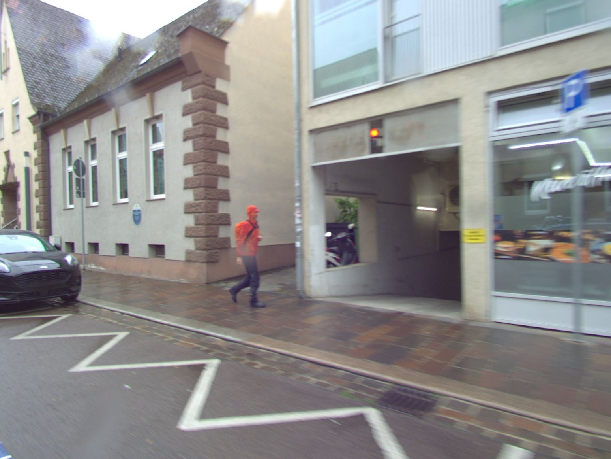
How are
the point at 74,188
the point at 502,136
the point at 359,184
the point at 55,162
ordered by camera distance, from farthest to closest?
the point at 55,162 > the point at 74,188 > the point at 359,184 > the point at 502,136

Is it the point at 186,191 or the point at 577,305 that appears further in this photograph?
the point at 186,191

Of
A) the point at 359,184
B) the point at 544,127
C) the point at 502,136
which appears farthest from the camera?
the point at 359,184

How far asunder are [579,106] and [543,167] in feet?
4.67

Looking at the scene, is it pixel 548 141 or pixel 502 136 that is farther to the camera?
pixel 502 136

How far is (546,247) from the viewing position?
5.32m

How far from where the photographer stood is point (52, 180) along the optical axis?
604 inches

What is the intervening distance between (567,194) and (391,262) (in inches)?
209

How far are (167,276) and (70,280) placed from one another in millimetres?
3375

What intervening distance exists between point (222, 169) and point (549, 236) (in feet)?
23.9

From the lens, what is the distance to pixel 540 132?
5258 millimetres

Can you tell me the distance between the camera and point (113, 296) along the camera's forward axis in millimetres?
12500

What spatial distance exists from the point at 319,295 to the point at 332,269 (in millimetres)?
5483

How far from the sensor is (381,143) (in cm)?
677

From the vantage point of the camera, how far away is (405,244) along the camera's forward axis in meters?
10.9

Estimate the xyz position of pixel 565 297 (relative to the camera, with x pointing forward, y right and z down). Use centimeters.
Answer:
(517, 327, 84)

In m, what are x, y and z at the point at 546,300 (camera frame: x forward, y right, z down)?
(5.29, 3.11, 0.89)

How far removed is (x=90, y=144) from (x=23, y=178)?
574 centimetres

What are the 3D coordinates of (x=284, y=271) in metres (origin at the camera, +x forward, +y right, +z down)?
(11.31, -0.61, 1.18)

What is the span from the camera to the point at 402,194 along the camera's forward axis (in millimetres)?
10822

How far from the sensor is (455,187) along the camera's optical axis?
12164mm

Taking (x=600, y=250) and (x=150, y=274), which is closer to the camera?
(x=600, y=250)

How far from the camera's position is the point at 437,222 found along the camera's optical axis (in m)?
12.9
